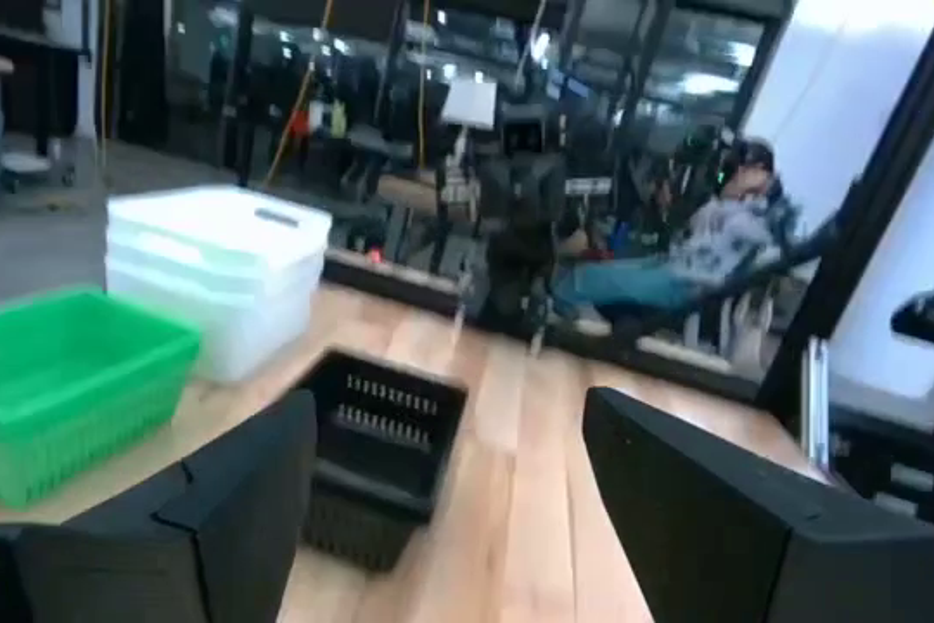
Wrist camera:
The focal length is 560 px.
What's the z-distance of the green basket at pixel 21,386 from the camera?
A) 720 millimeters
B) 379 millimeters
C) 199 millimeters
B) 379 millimeters
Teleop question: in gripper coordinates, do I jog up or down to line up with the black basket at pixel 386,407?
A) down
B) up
A) down
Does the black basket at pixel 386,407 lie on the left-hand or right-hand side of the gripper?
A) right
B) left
B) left
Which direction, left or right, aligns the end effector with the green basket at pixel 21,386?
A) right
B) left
B) left
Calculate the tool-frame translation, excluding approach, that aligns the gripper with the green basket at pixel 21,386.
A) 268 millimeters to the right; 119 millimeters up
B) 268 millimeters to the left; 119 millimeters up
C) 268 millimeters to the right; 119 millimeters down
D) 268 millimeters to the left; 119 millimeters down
D) 268 millimeters to the left; 119 millimeters down
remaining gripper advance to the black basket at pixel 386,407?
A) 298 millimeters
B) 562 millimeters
A) 298 millimeters
